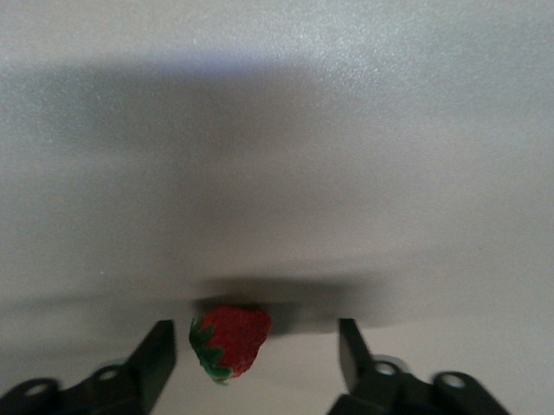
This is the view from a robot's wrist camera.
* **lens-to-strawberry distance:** 6 in
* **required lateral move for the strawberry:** left
